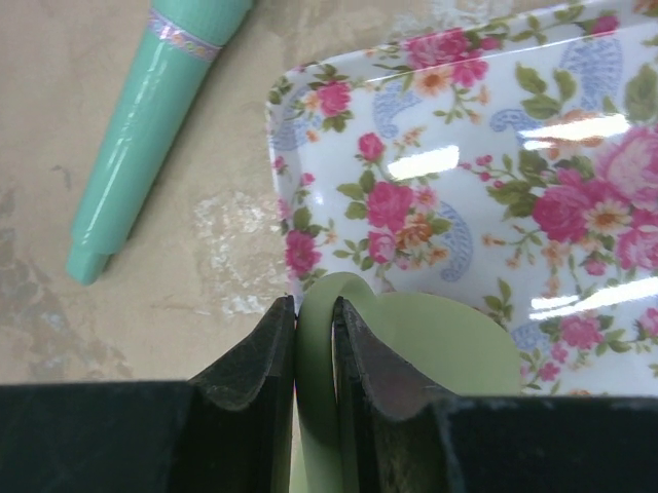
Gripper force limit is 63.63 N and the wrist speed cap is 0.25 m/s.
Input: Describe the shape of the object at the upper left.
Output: It is long and roughly cylindrical, with a narrower tip at its lower end.
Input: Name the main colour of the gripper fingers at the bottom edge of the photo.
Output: Black
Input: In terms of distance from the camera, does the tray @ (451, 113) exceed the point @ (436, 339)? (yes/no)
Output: Yes
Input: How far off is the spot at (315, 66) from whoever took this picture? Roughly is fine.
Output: 209 mm
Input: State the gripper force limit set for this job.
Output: 63.63 N
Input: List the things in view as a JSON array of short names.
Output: ["floral tray", "teal cylindrical object", "pale green object", "black gripper fingers", "beige mottled surface"]
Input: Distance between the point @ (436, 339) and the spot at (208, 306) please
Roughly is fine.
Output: 158 mm
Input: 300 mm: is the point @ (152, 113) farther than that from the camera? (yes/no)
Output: No
